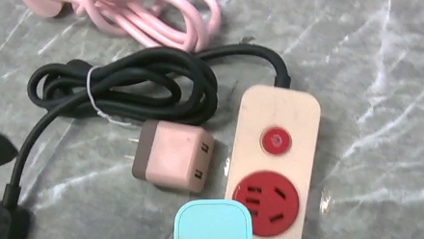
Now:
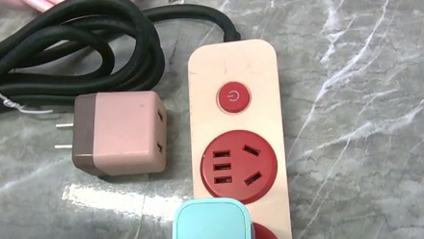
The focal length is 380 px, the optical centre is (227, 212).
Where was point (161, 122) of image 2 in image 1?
[204, 153]
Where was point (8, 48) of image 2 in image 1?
[104, 75]
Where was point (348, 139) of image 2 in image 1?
[361, 200]
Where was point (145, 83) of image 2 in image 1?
[198, 118]
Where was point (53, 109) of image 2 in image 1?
[132, 122]
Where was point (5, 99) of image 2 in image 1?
[99, 111]
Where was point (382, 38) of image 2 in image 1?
[422, 109]
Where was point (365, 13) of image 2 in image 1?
[413, 82]
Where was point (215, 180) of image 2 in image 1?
hidden
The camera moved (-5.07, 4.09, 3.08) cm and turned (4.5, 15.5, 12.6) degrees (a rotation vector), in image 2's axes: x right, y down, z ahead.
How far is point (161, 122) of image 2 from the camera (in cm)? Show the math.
Match in image 1: (204, 153)
Lens distortion: small
With the camera's turn undone = (204, 153) rotated by (-4.5, -15.5, -12.6) degrees = (88, 199)
Shift in y = 199 - 122 = 77 px
Pixels from centre = 199 - 212 = -13 px
Depth = (focal length * move down - pixels from centre * move ahead) / shift = (380 * 4.09 - (-13) * 3.08) / 77 = (1554.2 - (-40.04)) / 77 = 1594.24 / 77 = 20.7 cm
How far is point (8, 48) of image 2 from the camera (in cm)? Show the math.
Match in image 1: (104, 75)
Lens distortion: small
With the camera's turn undone = (104, 75) rotated by (-4.5, -15.5, -12.6) degrees = (-47, 136)
Shift in y = 136 - 48 = 88 px
Pixels from centre = 136 - 212 = -76 px
Depth = (focal length * move down - pixels from centre * move ahead) / shift = (380 * 4.09 - (-76) * 3.08) / 88 = (1554.2 - (-234.08)) / 88 = 1788.28 / 88 = 20.3 cm
